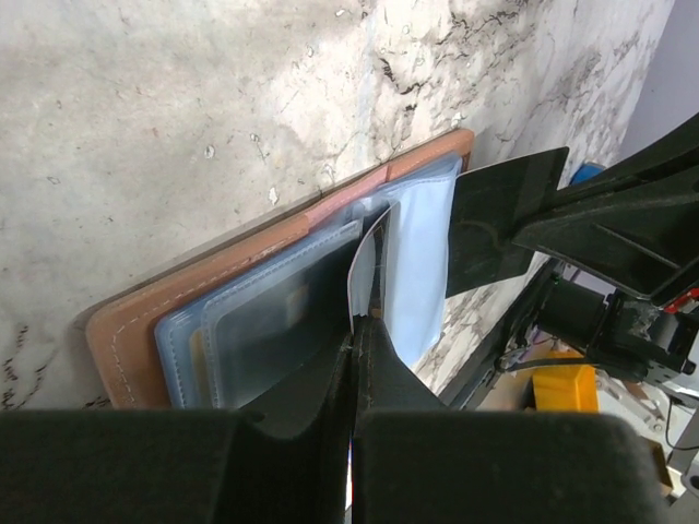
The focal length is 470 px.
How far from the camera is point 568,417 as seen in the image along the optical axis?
33 millimetres

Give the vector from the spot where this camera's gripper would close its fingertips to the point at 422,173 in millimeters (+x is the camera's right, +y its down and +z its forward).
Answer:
(24, -53, 22)

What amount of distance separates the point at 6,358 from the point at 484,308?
0.31 metres

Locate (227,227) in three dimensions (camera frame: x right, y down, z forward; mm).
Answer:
(-28, -8, 113)

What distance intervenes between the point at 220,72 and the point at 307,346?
0.09 metres

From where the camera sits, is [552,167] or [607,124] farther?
[607,124]

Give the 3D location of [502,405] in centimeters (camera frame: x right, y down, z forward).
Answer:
(21.5, 20.0, 64.4)

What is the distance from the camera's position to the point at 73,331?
0.303 feet

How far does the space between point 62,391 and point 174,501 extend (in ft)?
0.26

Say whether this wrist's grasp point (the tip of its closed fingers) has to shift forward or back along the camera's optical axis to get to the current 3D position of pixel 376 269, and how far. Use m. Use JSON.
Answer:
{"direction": "forward", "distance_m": 0.019}

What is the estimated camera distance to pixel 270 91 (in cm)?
10.7

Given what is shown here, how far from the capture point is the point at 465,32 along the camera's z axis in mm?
166

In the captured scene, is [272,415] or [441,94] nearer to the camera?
[272,415]

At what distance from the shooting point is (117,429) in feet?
0.11

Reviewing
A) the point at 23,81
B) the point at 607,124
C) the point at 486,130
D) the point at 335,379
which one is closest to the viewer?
the point at 23,81

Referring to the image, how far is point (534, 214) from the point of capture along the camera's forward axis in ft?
0.71

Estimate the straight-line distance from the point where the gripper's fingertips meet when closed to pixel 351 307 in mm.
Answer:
6

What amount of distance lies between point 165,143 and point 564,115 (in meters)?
0.30

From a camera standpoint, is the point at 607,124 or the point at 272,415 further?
the point at 607,124

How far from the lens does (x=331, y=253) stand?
14.4cm

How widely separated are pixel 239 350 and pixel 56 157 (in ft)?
0.20

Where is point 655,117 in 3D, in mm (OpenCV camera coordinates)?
(420, -198, 619)

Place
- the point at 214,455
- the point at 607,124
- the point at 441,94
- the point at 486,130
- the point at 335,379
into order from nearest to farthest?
the point at 214,455 < the point at 335,379 < the point at 441,94 < the point at 486,130 < the point at 607,124

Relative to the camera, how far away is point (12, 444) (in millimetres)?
34

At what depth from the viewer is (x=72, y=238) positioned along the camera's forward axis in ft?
0.28

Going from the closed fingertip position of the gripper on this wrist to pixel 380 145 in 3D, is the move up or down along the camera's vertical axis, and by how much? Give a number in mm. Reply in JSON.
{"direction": "up", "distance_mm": 58}

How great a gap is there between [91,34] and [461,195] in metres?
0.15
